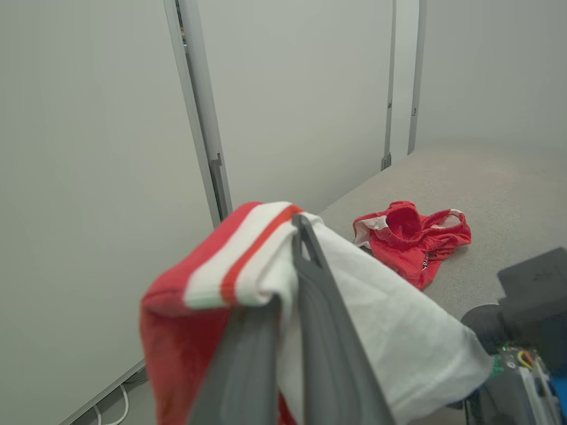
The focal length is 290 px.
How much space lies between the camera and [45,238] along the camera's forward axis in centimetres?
52.1

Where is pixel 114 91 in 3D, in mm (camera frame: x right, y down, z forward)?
(-318, -229, 542)

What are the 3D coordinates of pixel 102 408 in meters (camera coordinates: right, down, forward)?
(-0.429, 0.466, 0.690)

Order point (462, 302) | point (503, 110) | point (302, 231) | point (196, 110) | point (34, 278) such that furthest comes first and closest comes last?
point (503, 110) → point (196, 110) → point (34, 278) → point (462, 302) → point (302, 231)

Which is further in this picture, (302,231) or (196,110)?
(196,110)

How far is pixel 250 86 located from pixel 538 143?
1140mm

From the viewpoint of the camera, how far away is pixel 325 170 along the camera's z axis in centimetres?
116.3

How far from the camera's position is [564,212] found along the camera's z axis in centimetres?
60.3

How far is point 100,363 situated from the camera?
0.659m

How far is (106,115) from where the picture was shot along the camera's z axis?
542mm

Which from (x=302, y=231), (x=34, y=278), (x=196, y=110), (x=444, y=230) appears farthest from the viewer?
(x=196, y=110)

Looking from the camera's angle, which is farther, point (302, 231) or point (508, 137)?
point (508, 137)

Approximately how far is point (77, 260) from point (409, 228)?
2.057ft

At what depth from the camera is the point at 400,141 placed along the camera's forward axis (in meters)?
1.488

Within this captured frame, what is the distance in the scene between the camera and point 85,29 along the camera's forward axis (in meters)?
0.480

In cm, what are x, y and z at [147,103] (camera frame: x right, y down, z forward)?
(-27.9, -22.5, 59.3)

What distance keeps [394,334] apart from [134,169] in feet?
2.062

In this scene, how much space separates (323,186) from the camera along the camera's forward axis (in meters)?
1.192

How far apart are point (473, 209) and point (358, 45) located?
82.2 centimetres

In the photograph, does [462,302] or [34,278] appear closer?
[462,302]

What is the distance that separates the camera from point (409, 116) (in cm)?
139.2

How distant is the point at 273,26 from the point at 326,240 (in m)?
0.851

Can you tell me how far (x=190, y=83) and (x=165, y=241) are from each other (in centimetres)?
37.7
